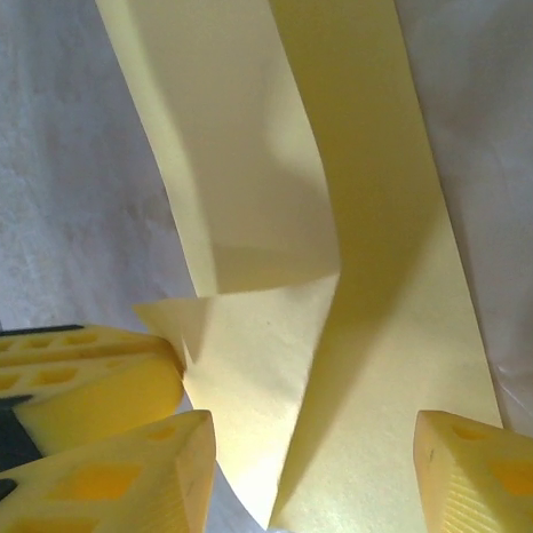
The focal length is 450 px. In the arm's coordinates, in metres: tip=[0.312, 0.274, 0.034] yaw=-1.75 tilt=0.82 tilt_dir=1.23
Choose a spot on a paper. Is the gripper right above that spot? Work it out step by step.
Paper: at (199, 49)
Spot straight below the gripper: (385, 387)
Gap right in the image: about -0.068 m
Gap up in the image: about 0.080 m
Image right, in the arm's axes = (cos(yaw), sin(yaw)) = (cos(-1.75), sin(-1.75)) = (-0.178, -0.984)
Image up, in the arm's axes = (-sin(yaw), cos(yaw)) = (0.984, -0.178)
Move = gap right * image right + gap up * image up = -0.068 * (-0.178, -0.984) + 0.080 * (0.984, -0.178) = (0.091, 0.053) m
Target = tip + move = (0.312, 0.274) + (0.091, 0.053) = (0.403, 0.327) m
Distance to move = sqrt(0.091^2 + 0.053^2) = 0.105 m
Lined up (within 0.02 m)? 0.105 >= 0.02, so no
